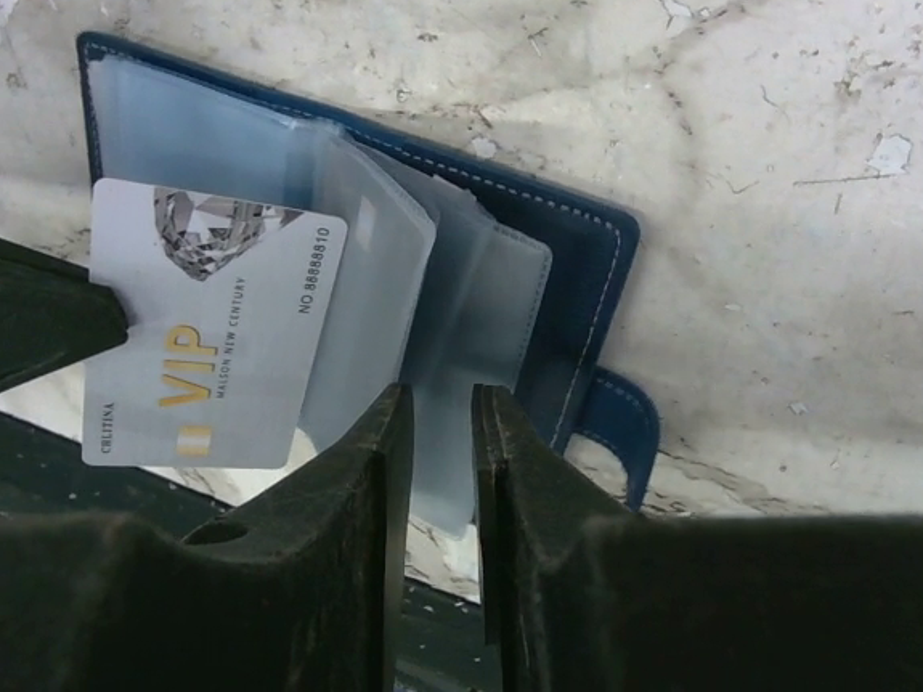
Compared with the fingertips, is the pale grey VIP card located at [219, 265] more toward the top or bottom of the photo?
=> top
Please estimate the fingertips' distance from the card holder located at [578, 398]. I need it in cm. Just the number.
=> 4.3
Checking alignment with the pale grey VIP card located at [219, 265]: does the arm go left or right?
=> left
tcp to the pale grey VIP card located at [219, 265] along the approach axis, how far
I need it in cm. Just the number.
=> 3.0
